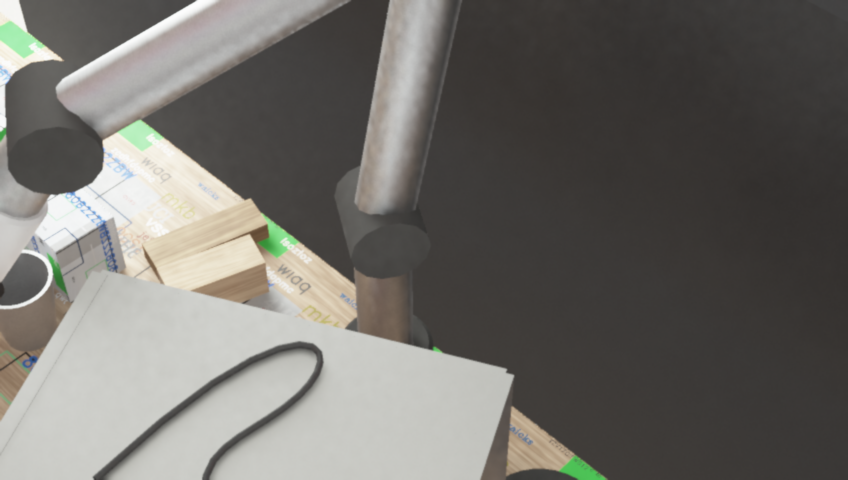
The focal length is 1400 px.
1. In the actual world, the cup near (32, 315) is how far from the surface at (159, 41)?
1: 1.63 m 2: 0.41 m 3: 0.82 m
2: 0.41 m
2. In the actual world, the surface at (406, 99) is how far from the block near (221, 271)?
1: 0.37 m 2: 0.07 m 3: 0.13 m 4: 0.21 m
1: 0.37 m
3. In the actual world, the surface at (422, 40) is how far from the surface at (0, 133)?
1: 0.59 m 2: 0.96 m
1: 0.59 m
